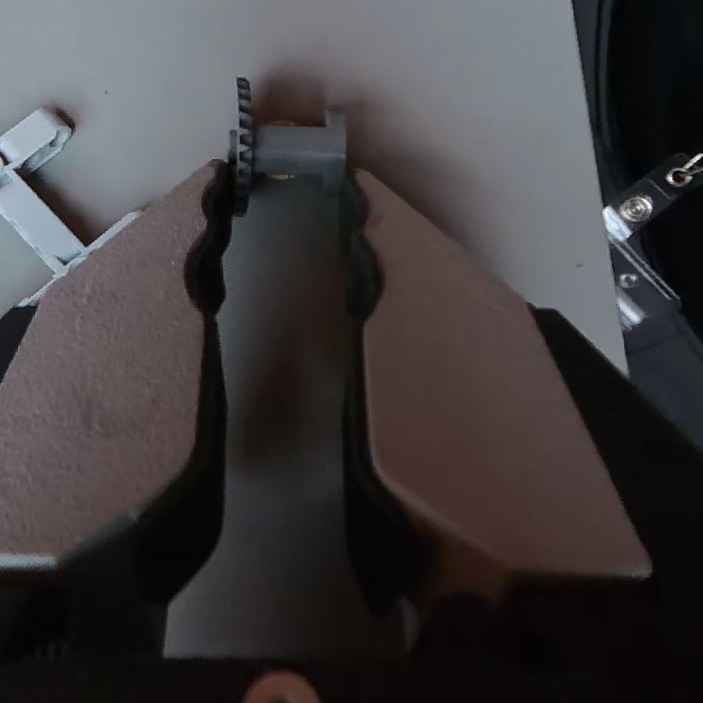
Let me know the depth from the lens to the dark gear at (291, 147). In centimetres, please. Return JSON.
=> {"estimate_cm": 13.0}
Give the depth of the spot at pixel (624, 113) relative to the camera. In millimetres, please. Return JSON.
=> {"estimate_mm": 254}
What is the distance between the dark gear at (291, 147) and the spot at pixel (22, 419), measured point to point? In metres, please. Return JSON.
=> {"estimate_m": 0.076}
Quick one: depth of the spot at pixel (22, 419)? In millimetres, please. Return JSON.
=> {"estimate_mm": 77}
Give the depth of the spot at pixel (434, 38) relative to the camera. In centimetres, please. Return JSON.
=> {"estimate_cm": 16.0}
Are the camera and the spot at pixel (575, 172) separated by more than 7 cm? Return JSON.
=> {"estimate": true}
